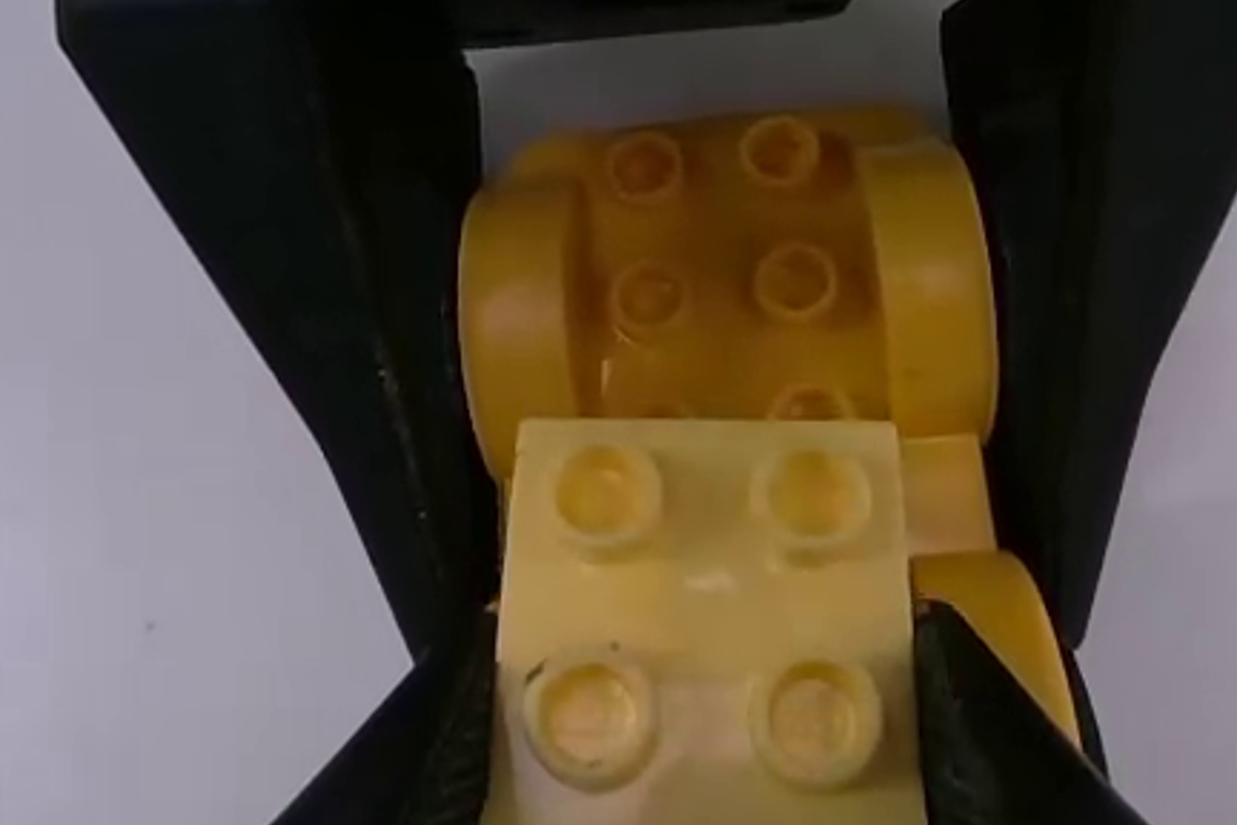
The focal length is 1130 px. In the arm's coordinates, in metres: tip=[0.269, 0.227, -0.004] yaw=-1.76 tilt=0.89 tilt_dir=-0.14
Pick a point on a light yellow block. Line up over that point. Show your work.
Light yellow block: pixel (705, 743)
Where the gripper would land: (701, 674)
Gap right in the image ≈ 0.001 m
Gap up in the image ≈ -0.006 m
Image right, in the arm's axes = (cos(yaw), sin(yaw)) = (cos(-1.76), sin(-1.76)) = (-0.188, -0.982)
Image up, in the arm's axes = (-sin(yaw), cos(yaw)) = (0.982, -0.188)
Move = gap right · image right + gap up · image up = 0.001 · (-0.188, -0.982) + (-0.006) · (0.982, -0.188) = (-0.006, 0.000) m
Target = tip + move = (0.269, 0.227) + (-0.006, 0.000) = (0.263, 0.227) m
Distance to move = √((-0.006)² + 0.000²) = 0.006 m
Lined up to begin with (within 0.02 m)? 0.006 < 0.02, so yes
